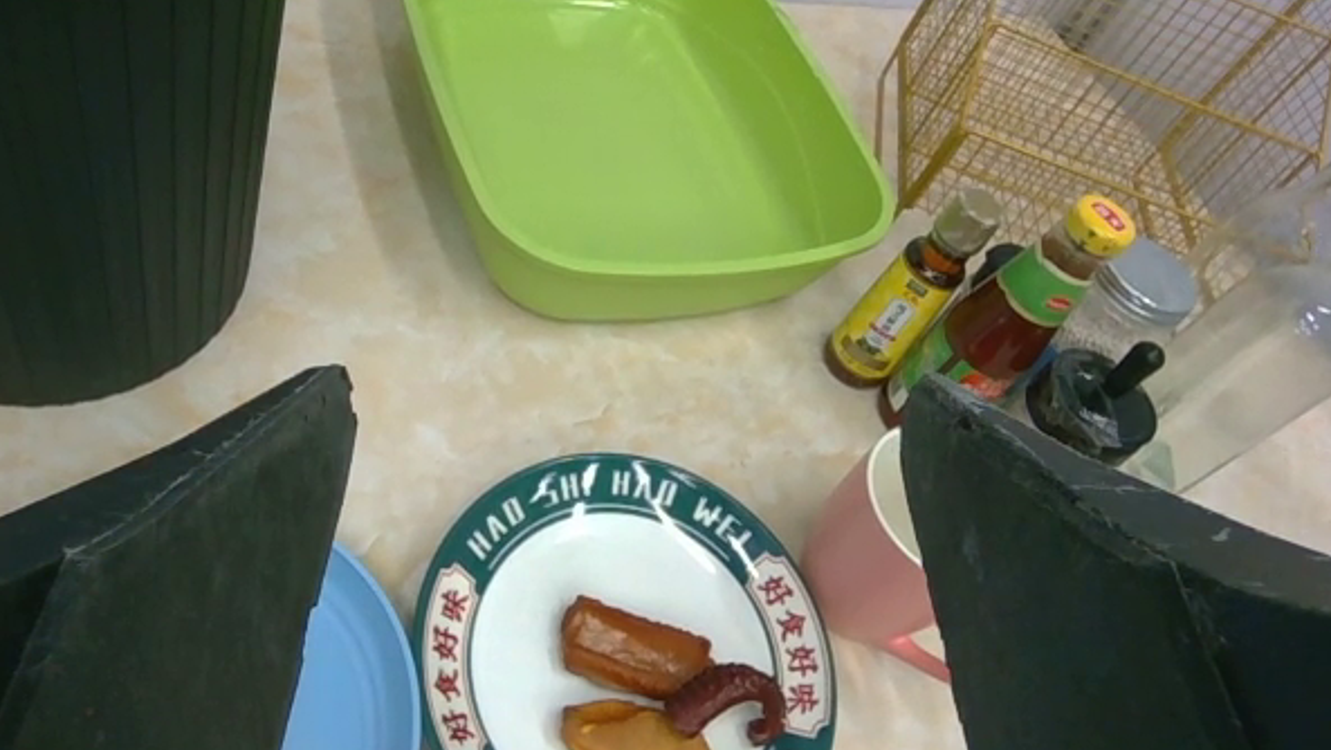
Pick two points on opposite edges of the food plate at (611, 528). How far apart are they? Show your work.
True size ~ 19.8 cm
Edges: (411, 632), (822, 632)
Apparent size = 822 - 411 = 411 px
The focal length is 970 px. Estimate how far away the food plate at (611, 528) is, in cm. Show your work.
Depth = focal length * true size / apparent size = 970 * 19.8 / 411 = 46.7 cm
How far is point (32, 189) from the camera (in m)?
0.342
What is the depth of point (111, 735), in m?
0.081
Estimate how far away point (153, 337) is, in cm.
45.1
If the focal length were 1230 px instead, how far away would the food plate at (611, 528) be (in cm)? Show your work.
Depth = focal length * true size / apparent size = 1230 * 19.8 / 411 = 59.3 cm
